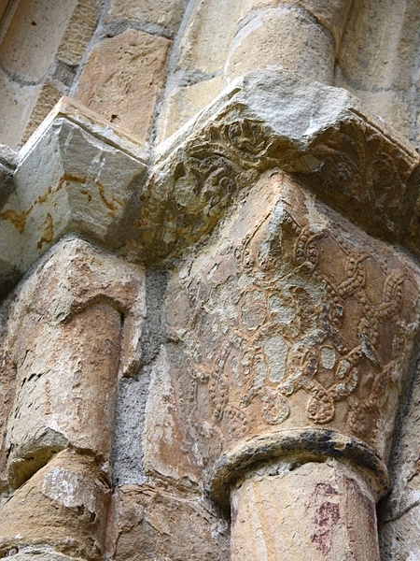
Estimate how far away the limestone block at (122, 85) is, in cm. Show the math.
Endpoints: (140, 30), (113, 125)
True size: about 22.8 cm
Size in the image = sqrt((140 - 113)^2 + (125 - 30)^2) = 99 px
Focal length: about 980 px
Distance = focal length * true size / size in the image = 980 * 22.8 / 99 = 225.7 cm
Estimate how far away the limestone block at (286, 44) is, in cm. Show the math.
Endpoints: (230, 44), (335, 44)
True size: about 22.7 cm
Size in the image = 335 - 230 = 105 px
Distance = focal length * true size / size in the image = 980 * 22.7 / 105 = 211.9 cm
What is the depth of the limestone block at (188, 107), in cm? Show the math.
Endpoints: (156, 133), (223, 76)
True size: about 19.9 cm
Size in the image = sqrt((223 - 156)^2 + (133 - 76)^2) = 88 px
Distance = focal length * true size / size in the image = 980 * 19.9 / 88 = 221.6 cm
